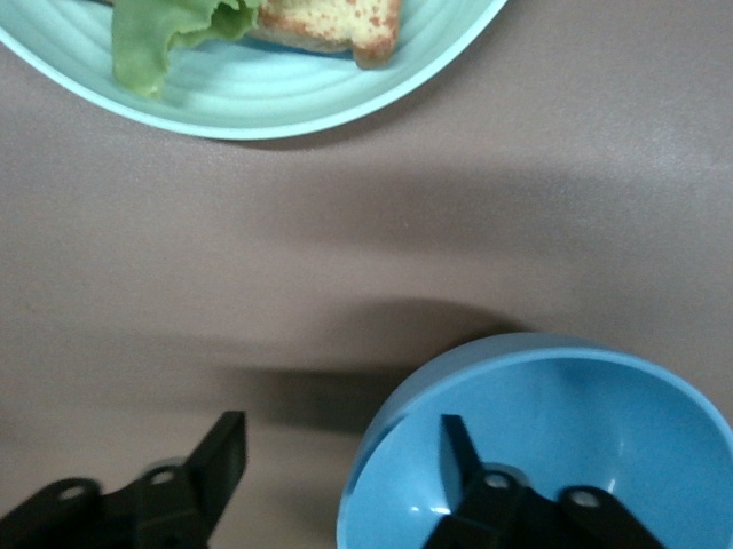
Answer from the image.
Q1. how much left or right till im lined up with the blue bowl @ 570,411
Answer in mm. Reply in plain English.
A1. I need to move sideways to line up with the blue bowl @ 570,411, and the move is 96 mm to the right.

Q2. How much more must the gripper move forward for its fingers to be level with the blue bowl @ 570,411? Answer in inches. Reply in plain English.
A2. The gripper's remaining advance to be level with the blue bowl @ 570,411 is 1.0 in.

